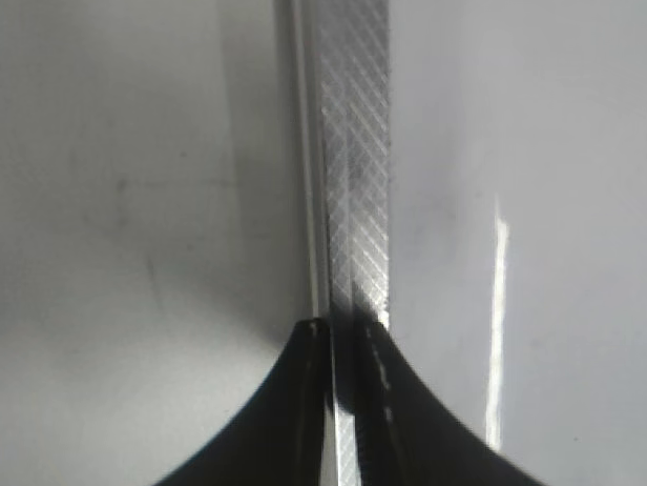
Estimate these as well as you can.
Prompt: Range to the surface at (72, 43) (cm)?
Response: ~8.8 cm

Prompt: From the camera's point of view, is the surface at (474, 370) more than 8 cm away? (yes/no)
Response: Yes

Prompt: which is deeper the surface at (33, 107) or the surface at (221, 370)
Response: The surface at (221, 370)

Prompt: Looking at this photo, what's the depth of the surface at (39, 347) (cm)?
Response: ~10.5 cm

